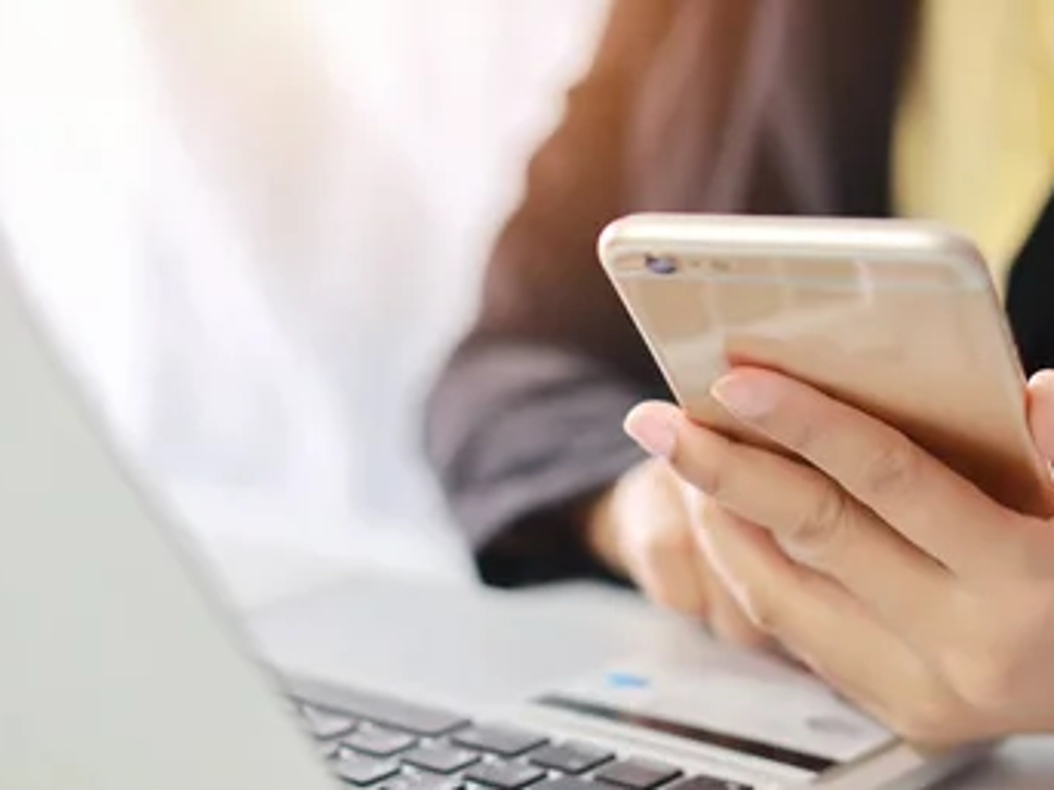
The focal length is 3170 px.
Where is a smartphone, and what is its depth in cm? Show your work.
Pixel: (840, 327)
Edges: (600, 241), (1024, 401)
Span in the image = sqrt((1024 - 600)^2 + (401 - 241)^2) = 453 px
Actual span: about 8.8 cm
Depth = focal length * actual span / span in the image = 3170 * 8.8 / 453 = 61.6 cm
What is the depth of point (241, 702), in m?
0.548
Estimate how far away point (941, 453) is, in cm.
64.8
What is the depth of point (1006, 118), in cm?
90.6
